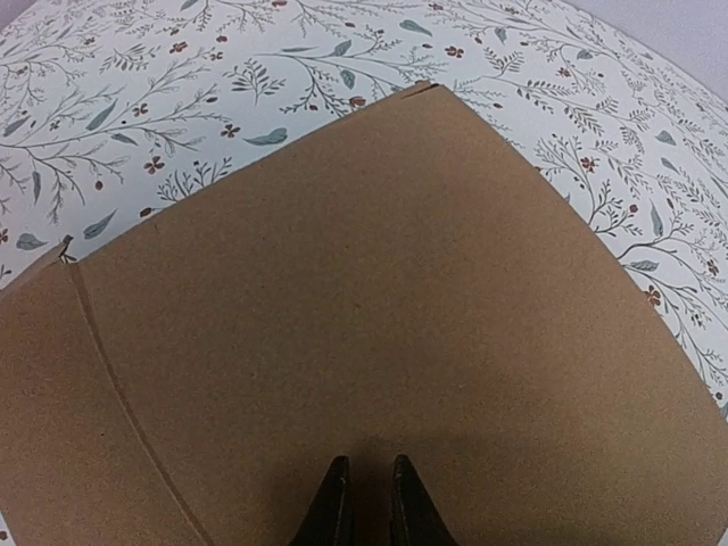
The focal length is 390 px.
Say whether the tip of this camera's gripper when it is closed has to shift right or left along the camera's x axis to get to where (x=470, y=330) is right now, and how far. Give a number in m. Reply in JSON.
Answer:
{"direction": "right", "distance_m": 0.033}

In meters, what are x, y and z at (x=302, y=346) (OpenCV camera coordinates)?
(-0.019, 0.023, 0.116)

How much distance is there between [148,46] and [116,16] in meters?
0.11

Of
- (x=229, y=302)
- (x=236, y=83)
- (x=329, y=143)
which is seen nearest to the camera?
(x=229, y=302)

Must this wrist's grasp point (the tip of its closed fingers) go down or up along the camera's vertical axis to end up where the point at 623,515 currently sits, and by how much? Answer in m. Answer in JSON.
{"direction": "down", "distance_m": 0.035}

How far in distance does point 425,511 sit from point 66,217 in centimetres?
26.0

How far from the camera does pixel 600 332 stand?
126mm

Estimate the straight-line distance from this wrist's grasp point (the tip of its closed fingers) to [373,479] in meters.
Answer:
0.01

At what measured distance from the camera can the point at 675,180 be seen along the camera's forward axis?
10.04 inches

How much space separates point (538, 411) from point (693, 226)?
25.9cm

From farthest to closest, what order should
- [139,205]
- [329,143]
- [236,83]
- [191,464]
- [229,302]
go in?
[236,83] > [139,205] > [329,143] > [229,302] > [191,464]

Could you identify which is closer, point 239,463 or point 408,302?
point 239,463

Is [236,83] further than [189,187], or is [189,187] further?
[236,83]

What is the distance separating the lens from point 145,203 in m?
0.21

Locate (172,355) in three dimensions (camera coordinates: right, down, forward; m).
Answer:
(-0.061, 0.027, 0.110)

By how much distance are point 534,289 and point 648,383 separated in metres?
0.06

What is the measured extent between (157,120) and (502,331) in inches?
10.14

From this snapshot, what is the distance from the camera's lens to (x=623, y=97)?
291 mm

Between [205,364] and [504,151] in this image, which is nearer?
[205,364]

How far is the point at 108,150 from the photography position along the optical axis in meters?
0.22

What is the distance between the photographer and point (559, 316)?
12.7 cm

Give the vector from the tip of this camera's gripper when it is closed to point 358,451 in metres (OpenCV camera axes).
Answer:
(-0.003, 0.000, 0.011)

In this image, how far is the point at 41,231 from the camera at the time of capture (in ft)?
0.64

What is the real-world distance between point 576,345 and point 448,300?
0.05 meters

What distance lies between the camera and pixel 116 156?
0.725ft

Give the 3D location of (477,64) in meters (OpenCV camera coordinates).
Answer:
(0.092, -0.170, 0.280)

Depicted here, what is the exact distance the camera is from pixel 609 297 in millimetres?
132
